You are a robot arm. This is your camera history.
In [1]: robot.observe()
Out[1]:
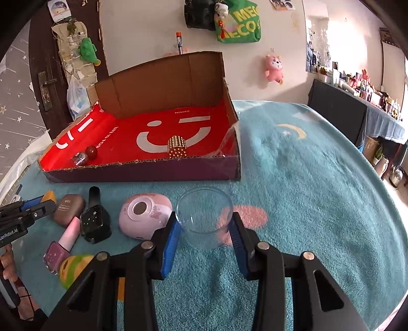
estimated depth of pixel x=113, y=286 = 54 mm
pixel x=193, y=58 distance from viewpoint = 272 mm
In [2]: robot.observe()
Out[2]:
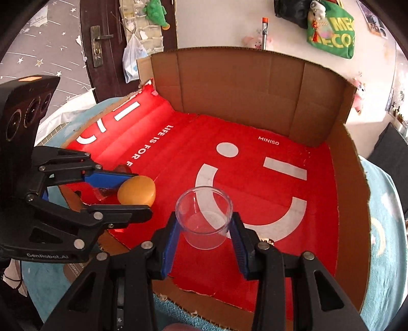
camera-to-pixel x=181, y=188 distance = 177 mm
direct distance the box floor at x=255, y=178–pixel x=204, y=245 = 107 mm
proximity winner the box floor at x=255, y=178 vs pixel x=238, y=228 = pixel x=238, y=228
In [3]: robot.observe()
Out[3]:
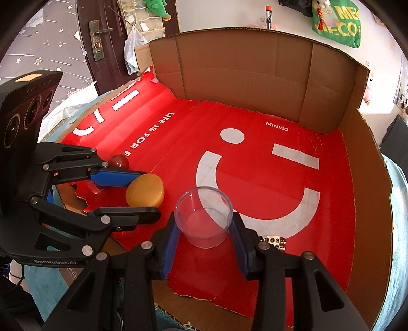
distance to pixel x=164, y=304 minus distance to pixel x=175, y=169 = -103 mm
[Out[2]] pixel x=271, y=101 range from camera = 207 mm
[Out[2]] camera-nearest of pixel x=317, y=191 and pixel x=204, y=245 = pixel x=204, y=245
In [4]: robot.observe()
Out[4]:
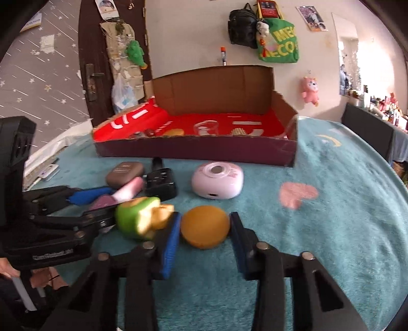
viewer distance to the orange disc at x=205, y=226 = 108 mm
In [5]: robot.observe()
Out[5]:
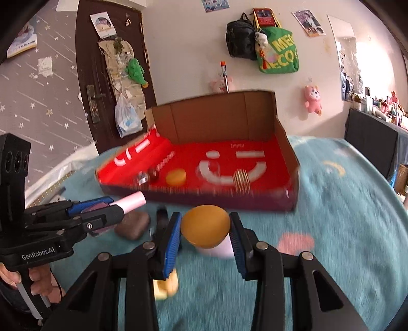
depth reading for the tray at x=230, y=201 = 191 mm
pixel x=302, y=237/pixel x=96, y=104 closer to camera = pixel x=302, y=237
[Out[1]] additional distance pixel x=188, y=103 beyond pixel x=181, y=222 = 242 mm
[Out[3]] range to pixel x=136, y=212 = 108 mm
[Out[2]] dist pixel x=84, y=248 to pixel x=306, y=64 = 294 mm
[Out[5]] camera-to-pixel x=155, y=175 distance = 300 mm
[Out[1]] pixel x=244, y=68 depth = 992 mm
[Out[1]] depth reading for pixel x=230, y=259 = 110 mm
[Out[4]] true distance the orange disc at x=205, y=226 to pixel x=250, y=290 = 56 mm
